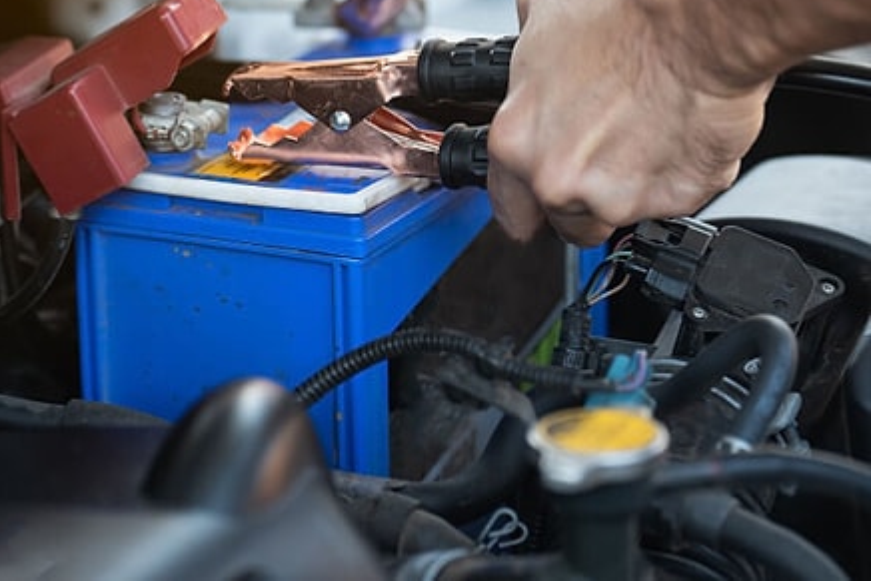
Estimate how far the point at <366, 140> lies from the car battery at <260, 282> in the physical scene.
about 8.0 centimeters
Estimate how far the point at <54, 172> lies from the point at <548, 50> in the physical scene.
about 23.1 centimeters
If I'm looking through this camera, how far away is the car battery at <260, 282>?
about 97.1 centimeters
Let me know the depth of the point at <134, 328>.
about 100.8 centimeters
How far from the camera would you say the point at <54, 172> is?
about 97.2 centimeters
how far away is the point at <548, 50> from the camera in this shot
about 89.7 centimeters
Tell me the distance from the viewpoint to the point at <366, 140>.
about 97.9 centimeters
